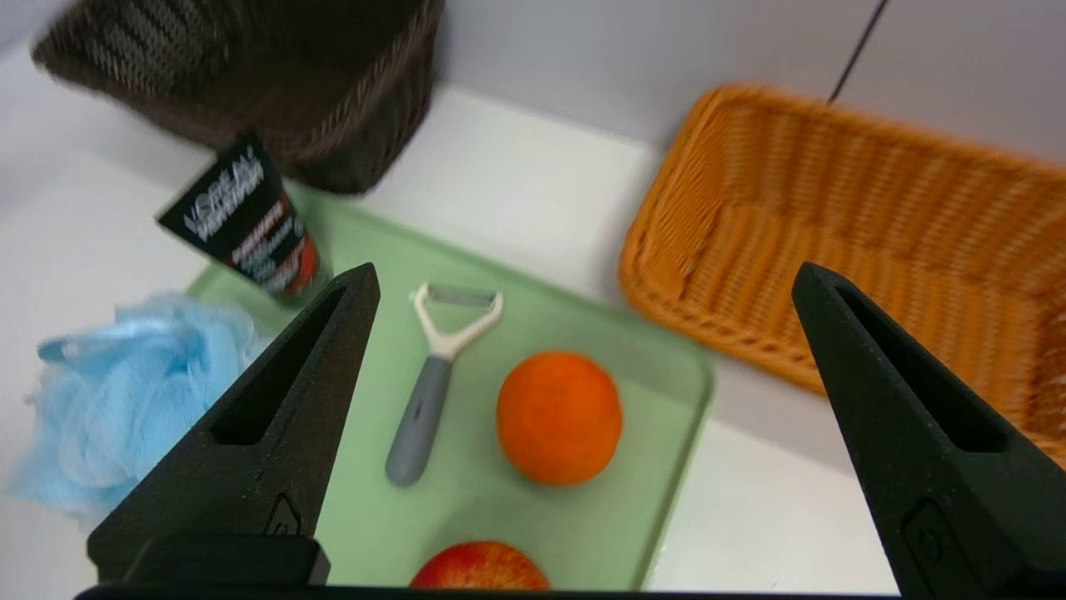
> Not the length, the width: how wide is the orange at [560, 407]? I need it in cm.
~6.8 centimetres.
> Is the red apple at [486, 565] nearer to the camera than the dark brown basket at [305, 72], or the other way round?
The red apple.
